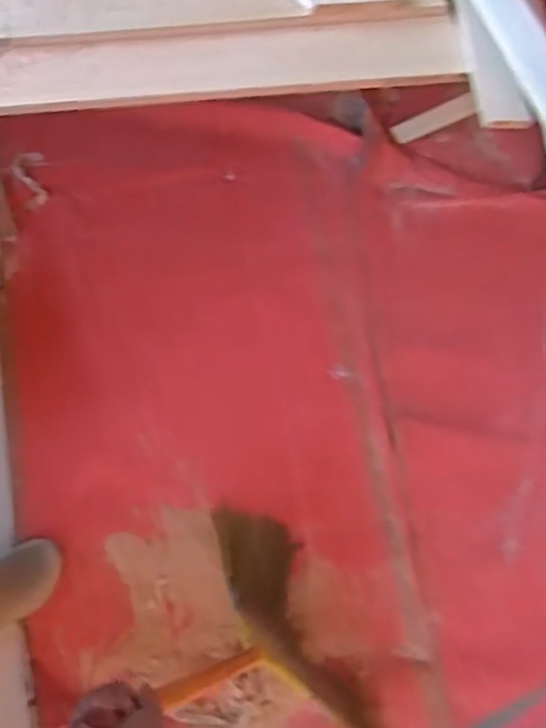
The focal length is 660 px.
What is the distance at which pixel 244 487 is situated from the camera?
57.75 inches

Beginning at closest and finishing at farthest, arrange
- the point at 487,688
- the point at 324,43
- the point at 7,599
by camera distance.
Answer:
the point at 324,43
the point at 7,599
the point at 487,688

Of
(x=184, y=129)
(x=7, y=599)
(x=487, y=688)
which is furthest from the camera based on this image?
(x=184, y=129)

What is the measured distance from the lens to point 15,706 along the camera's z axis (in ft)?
4.082

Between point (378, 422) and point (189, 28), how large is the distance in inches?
38.14

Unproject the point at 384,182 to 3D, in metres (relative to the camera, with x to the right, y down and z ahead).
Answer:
(0.278, -0.463, 1.669)

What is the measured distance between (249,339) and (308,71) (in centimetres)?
82.6

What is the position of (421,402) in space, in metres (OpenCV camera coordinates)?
(0.326, 0.077, 1.597)

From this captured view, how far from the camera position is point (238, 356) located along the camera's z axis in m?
1.540

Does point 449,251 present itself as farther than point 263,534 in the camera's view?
Yes

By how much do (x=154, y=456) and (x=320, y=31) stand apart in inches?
37.45

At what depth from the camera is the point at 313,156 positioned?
163.3 centimetres

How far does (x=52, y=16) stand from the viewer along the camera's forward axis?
28.51 inches

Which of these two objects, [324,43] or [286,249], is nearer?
[324,43]

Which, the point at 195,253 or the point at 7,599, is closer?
the point at 7,599

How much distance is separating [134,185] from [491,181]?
0.909 meters

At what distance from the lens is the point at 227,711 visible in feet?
4.367

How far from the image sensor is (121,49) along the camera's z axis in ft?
2.443

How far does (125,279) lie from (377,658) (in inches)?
37.20

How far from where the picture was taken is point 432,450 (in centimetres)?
157.2

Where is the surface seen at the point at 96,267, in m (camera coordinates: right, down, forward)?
(-0.432, -0.234, 1.550)

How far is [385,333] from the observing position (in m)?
1.603

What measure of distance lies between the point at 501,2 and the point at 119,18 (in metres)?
0.476
